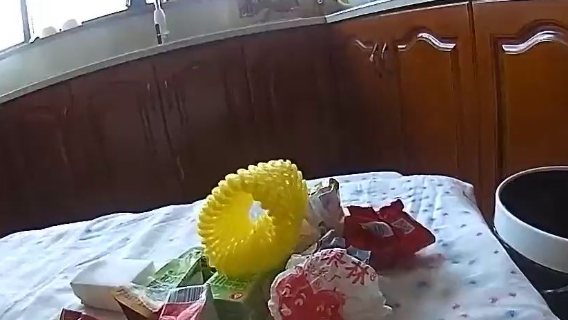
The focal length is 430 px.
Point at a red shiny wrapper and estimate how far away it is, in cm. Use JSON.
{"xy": [387, 232], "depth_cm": 34.3}
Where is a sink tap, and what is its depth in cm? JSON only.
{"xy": [161, 17], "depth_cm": 167.7}
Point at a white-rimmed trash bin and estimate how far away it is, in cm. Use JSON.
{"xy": [567, 217], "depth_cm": 44.9}
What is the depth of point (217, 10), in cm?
181.0
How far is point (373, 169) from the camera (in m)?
1.580
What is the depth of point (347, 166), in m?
1.817
